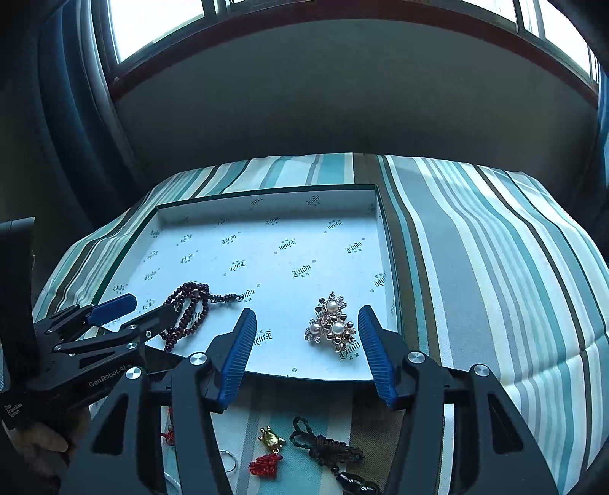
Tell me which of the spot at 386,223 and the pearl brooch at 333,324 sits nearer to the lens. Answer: pearl brooch at 333,324
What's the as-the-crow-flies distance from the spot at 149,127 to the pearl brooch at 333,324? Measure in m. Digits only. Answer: 0.924
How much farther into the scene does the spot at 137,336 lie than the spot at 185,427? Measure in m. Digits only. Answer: 0.071
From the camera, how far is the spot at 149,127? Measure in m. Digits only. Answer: 0.624
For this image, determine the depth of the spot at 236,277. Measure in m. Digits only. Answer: 0.235
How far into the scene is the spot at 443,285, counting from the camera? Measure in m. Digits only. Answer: 0.191
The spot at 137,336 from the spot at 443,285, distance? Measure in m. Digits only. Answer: 0.252
